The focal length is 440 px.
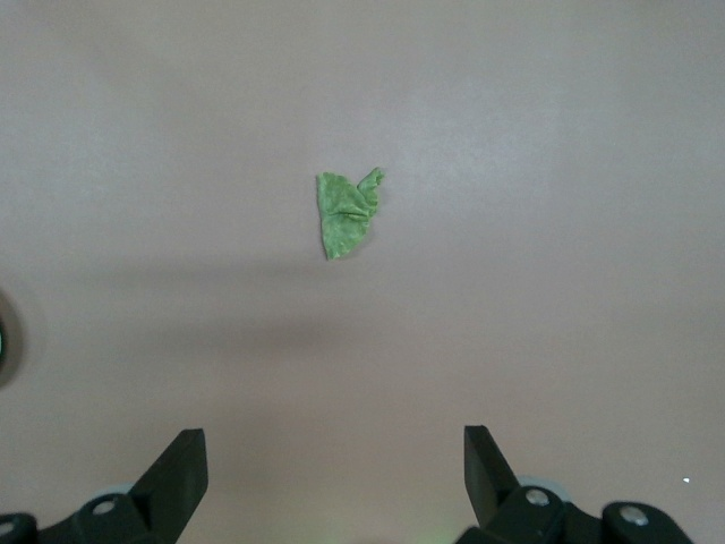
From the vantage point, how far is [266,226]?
0.61 metres

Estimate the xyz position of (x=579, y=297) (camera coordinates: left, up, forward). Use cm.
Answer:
(-30.3, -3.4, 61.7)

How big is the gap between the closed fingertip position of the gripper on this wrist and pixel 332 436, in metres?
0.53

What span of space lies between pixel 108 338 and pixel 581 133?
2.383 feet

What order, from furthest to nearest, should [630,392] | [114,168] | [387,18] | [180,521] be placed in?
[630,392] → [114,168] → [387,18] → [180,521]

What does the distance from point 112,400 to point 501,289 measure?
1.968 feet

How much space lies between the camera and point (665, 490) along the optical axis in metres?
0.67

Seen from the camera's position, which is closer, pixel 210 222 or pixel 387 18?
pixel 387 18

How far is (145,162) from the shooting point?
0.60 metres

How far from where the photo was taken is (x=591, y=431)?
651 millimetres

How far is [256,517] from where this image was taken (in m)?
0.69

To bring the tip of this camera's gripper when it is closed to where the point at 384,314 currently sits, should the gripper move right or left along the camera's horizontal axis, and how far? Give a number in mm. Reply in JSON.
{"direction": "right", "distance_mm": 38}

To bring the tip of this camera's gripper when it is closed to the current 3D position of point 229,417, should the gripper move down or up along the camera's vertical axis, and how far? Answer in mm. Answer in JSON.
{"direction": "down", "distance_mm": 157}

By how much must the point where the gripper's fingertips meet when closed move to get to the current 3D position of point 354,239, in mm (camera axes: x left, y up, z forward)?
(5, 106, 438)

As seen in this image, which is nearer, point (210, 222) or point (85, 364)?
point (210, 222)

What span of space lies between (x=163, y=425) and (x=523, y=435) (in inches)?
21.47

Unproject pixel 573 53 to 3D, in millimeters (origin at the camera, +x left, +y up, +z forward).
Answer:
(-270, 285, 562)

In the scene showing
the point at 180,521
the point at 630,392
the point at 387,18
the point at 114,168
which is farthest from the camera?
the point at 630,392

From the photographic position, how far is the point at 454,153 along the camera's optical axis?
58.7cm

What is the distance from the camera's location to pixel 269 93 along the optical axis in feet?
1.90

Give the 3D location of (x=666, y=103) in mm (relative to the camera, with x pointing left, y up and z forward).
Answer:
(-396, 224, 570)

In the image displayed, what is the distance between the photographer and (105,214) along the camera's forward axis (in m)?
0.61

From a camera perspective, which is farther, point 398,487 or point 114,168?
point 398,487

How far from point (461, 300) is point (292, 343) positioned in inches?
9.85

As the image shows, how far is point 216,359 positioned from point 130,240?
20.8 centimetres

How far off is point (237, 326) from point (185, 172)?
0.744 feet

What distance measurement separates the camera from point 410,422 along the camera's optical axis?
25.75 inches
